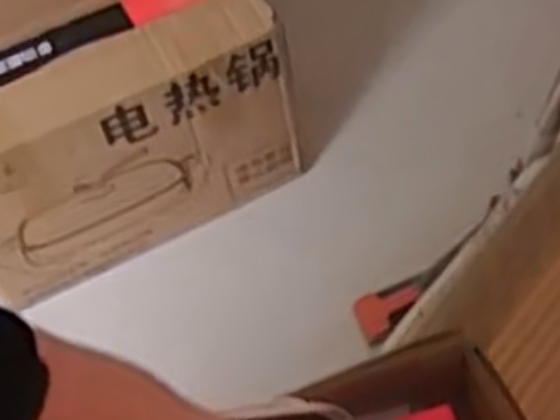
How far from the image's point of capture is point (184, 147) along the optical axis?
147.0cm

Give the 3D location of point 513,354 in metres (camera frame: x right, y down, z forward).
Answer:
(0.189, 0.118, 0.916)

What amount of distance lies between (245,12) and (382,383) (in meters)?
0.793

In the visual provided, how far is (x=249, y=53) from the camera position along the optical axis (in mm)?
1382

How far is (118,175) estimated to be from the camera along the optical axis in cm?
145.8

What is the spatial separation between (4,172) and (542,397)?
72.0 cm

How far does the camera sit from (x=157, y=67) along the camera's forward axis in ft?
4.439

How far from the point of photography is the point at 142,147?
1435 mm

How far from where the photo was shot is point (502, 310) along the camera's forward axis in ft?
3.045

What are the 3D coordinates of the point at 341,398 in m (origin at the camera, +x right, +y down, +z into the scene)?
(0.035, 0.107, 0.653)

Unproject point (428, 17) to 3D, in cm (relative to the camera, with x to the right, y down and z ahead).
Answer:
(23.9, -31.1, 183.6)

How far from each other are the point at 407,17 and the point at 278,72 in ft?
1.720

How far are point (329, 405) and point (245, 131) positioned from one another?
2.886ft

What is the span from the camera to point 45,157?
54.08 inches

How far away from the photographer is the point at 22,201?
1415 millimetres

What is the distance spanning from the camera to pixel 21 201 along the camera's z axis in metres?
1.413

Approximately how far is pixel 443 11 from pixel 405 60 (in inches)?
3.87
